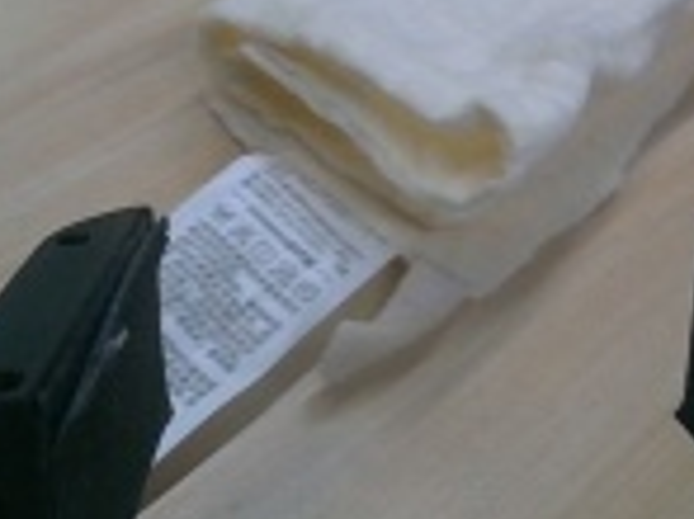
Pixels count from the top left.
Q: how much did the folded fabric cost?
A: can't tell from the photo
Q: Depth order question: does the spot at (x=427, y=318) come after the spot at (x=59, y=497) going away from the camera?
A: yes
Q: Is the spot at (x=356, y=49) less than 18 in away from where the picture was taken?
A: yes
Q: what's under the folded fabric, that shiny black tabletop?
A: it's actually a light wood-look surface
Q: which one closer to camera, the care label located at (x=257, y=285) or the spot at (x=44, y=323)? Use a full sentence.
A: For the care label located at (x=257, y=285) versus the spot at (x=44, y=323), closer to the camera is the spot at (x=44, y=323).
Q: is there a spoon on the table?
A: no, there's no spoon
